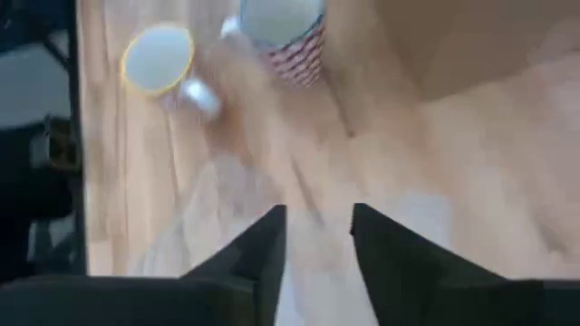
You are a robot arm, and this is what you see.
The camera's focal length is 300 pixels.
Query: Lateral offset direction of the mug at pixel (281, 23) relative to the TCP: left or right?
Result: Left
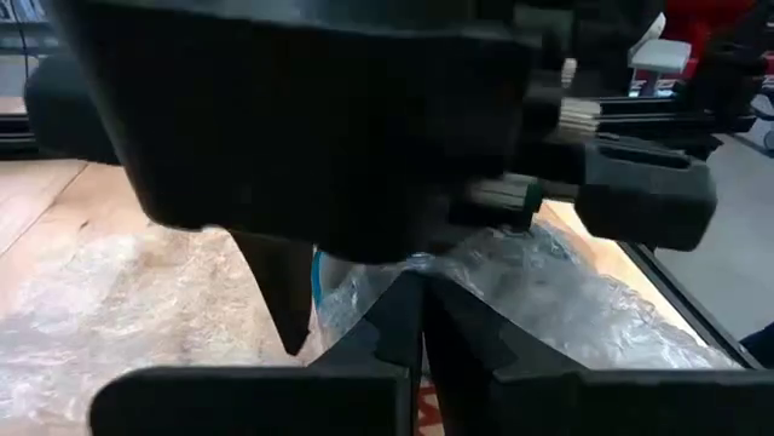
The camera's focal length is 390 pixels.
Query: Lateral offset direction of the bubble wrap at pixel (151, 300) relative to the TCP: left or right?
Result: Left
